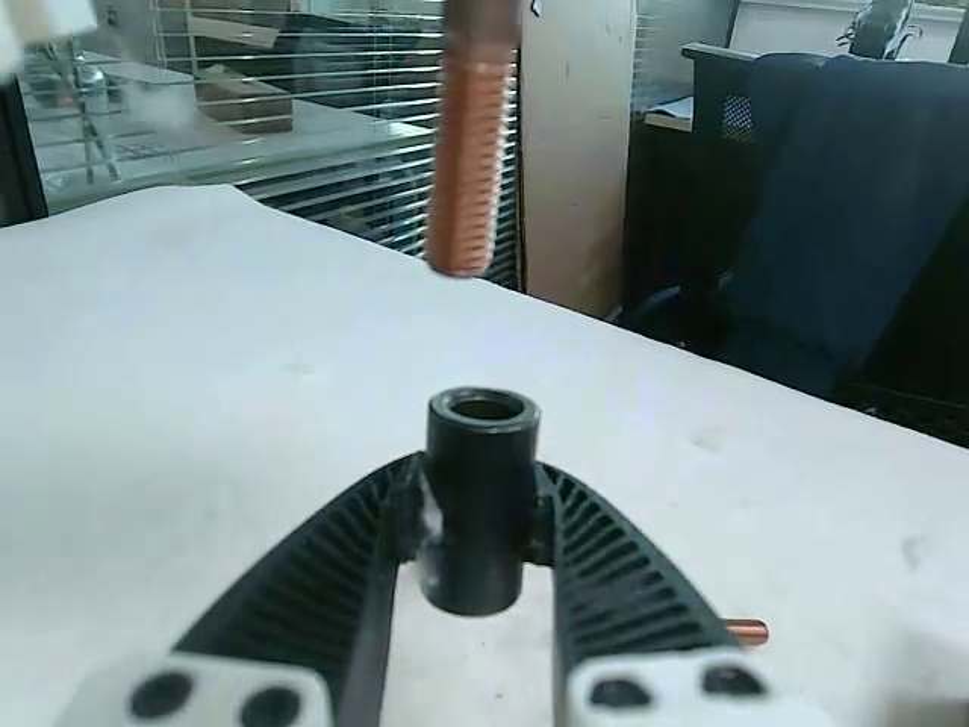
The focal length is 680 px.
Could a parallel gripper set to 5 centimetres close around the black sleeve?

Yes.

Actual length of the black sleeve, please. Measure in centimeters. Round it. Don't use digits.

Four centimetres.

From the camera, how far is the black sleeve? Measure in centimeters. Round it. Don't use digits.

Eleven centimetres.

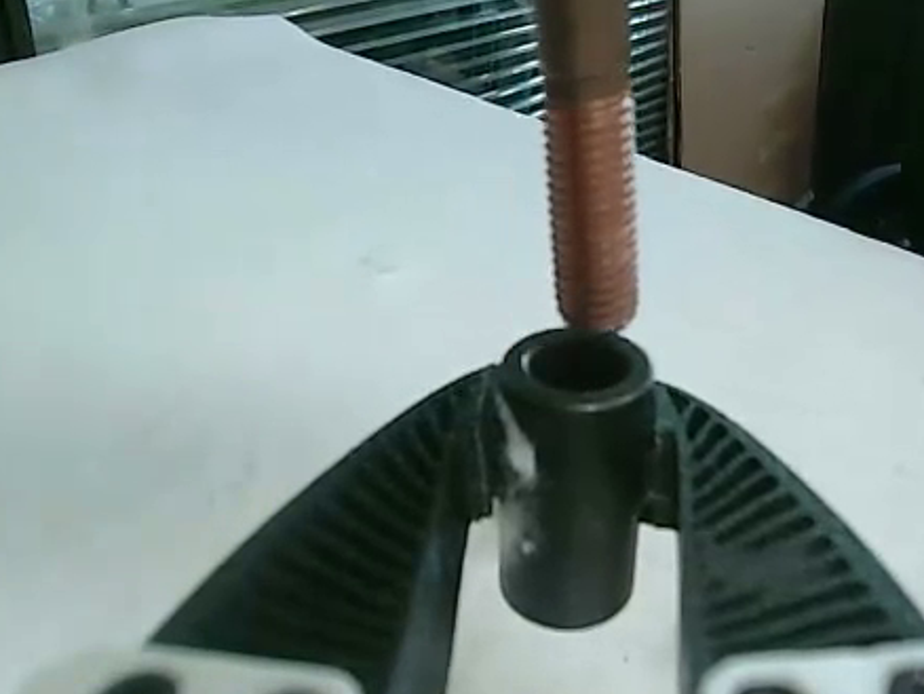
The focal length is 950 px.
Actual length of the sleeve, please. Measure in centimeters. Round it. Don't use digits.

Four centimetres.

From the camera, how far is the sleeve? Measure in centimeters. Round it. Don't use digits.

Twelve centimetres.

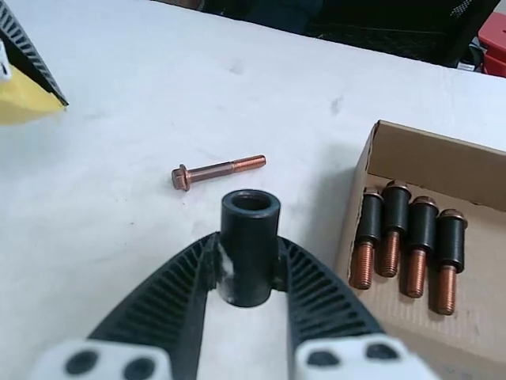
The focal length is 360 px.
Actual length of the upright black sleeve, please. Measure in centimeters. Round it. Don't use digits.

Four centimetres.

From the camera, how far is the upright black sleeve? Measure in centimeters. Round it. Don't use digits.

Twelve centimetres.

